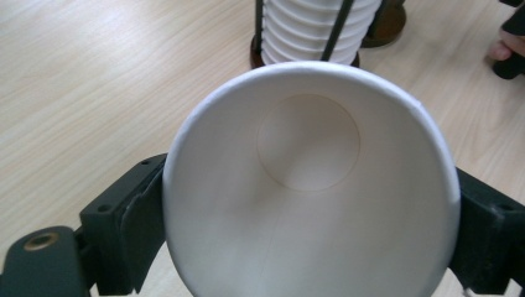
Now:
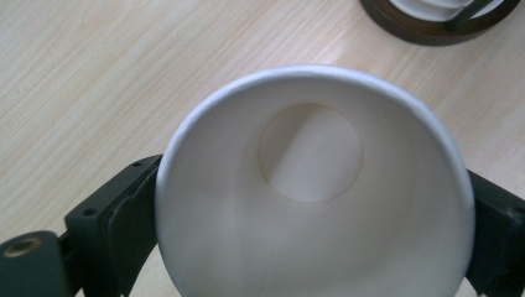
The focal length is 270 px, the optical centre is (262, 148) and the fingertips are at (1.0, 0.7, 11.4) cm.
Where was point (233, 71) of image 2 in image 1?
[160, 108]
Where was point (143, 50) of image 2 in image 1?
[77, 96]
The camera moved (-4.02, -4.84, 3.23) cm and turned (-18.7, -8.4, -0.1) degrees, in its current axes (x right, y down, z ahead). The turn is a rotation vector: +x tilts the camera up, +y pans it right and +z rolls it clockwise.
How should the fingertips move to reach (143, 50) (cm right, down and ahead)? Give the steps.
Match in image 1: (77, 96)
Lens distortion: small
With the camera's turn undone = (77, 96) rotated by (18.7, 8.4, 0.1) degrees = (113, 4)
Parallax in y = 4 − 50 = -46 px
Pixels from centre = 4 − 148 = -144 px
Depth = (focal length × move down − pixels from centre × move ahead) / parallax = (270 × (-4.84) − (-144) × 3.23) / (-46) = (-1306.8 − (-465.12)) / (-46) = -841.68 / (-46) = 18.3 cm
Right of the camera ≈ -8.3 cm
Down from the camera ≈ -6.8 cm
From the fingertips = (right, down, depth) − fingertips = (-8.3, -6.8, 18.3) − (1.0, 0.7, 11.4) = (-9.3, -7.5, 6.9) cm
Between the fingers? no
